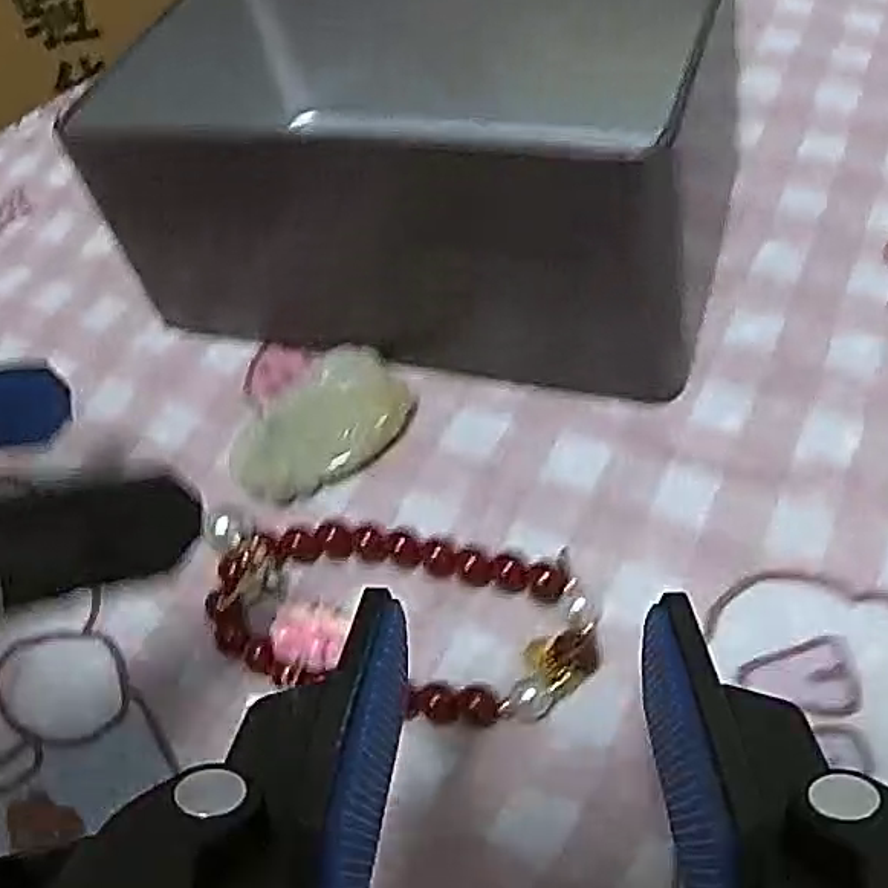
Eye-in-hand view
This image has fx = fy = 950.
Scrolling through this picture from its lower end, which of the pale green jade-looking pendant or the pink charm do you come across first? the pink charm
If you swept your eyes up from the bottom edge of the picture, which of the pale green jade-looking pendant or the pink charm would you come to first? the pink charm
